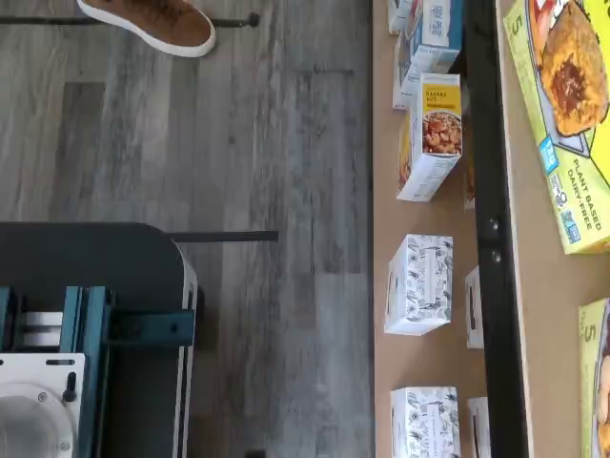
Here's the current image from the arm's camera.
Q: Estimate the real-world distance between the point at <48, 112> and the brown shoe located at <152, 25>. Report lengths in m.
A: ~0.265 m
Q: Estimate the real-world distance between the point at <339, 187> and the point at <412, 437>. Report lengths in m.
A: ~0.490 m
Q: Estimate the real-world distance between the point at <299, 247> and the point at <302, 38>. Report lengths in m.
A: ~0.428 m
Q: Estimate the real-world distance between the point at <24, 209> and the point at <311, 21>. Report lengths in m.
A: ~0.662 m
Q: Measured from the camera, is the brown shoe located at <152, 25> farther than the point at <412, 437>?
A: Yes
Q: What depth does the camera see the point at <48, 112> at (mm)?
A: ~1127 mm
